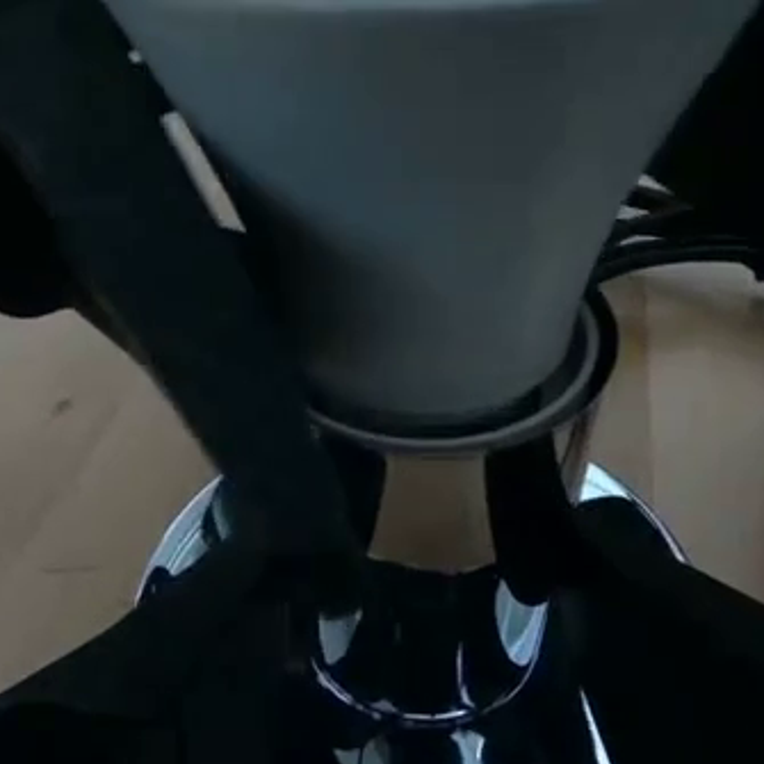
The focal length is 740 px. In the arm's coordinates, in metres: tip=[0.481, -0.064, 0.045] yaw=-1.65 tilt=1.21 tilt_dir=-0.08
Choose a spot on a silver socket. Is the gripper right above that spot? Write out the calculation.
Silver socket: at (402, 662)
Spot straight below the gripper: (408, 670)
Gap right in the image ≈ -0.003 m
Gap up in the image ≈ -0.016 m
Image right, in the arm's axes = (cos(yaw), sin(yaw)) = (cos(-1.65), sin(-1.65)) = (-0.079, -0.997)
Image up, in the arm's axes = (-sin(yaw), cos(yaw)) = (0.997, -0.079)
Move = gap right · image right + gap up · image up = -0.003 · (-0.079, -0.997) + (-0.016) · (0.997, -0.079) = (-0.016, 0.004) m
Goal = tip + move = (0.481, -0.064) + (-0.016, 0.004) = (0.465, -0.060) m
Length of the move = √((-0.016)² + 0.004²) = 0.016 m
Lined up (within 0.02 m)? 0.016 < 0.02, so yes
